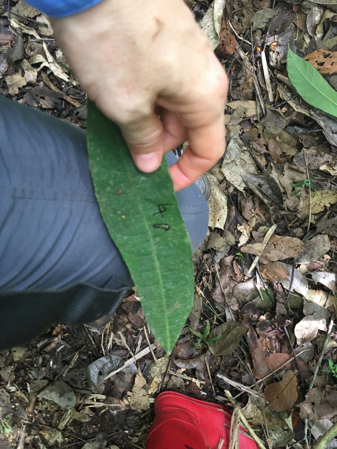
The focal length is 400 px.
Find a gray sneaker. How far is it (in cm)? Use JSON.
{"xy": [199, 181], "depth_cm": 42.7}
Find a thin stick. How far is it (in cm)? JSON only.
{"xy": [309, 193], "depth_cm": 47.8}
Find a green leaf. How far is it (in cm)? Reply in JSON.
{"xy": [144, 228], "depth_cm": 27.4}
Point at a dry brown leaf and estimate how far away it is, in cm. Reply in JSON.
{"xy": [276, 248], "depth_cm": 47.1}
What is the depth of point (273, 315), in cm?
47.1
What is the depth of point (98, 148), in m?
0.266
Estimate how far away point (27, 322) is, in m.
0.328
